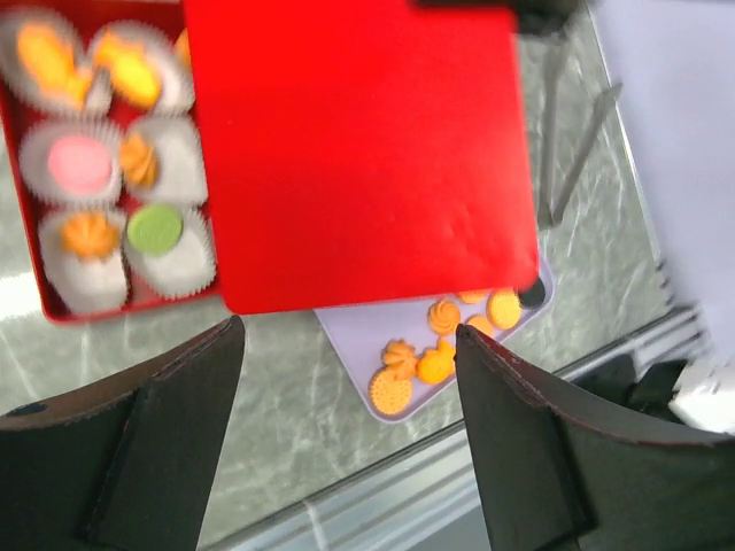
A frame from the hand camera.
Swiping on a touchscreen showing this image from the lid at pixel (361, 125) straight over to the pink cookie, would the swipe go left or right?
=> left
From the camera's view, which side of the gripper, left or right, is the same side the pink cookie is on?
=> left
